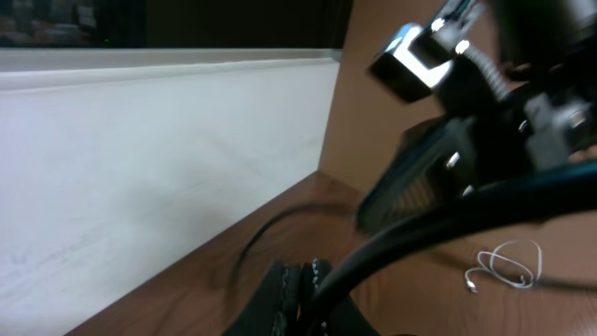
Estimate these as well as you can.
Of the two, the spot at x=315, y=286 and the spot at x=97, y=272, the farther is the spot at x=97, y=272.
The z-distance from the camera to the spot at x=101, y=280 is 17.7 inches.
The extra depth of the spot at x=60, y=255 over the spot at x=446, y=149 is 8.3 inches.
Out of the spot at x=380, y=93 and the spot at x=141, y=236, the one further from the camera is the spot at x=380, y=93.
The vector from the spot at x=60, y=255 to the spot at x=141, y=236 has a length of 4.5 inches.
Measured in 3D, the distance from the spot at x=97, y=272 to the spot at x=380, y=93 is 28.8 inches.
